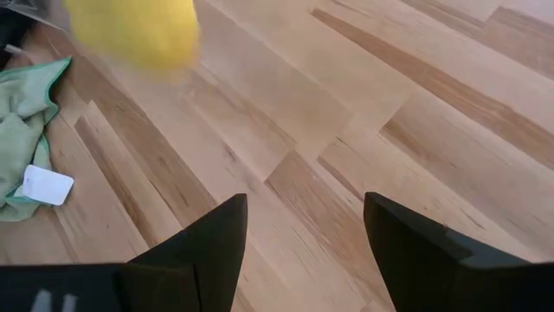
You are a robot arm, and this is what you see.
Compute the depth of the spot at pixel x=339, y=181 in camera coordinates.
approximately 21.7 cm
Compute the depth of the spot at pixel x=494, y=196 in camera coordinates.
approximately 17.7 cm
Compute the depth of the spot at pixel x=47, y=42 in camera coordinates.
approximately 41.2 cm
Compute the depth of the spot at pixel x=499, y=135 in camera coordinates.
approximately 18.1 cm
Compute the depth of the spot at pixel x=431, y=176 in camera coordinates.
approximately 19.3 cm
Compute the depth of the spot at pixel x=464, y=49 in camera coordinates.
approximately 19.6 cm
